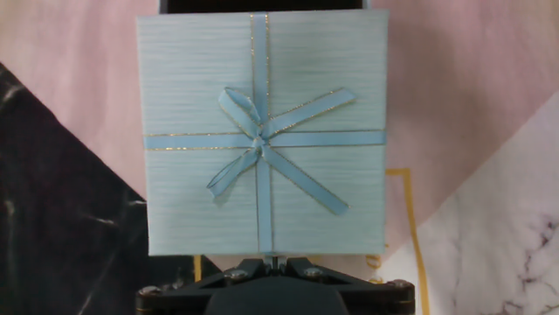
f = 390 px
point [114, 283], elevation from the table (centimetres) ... 0.0
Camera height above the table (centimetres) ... 31.6
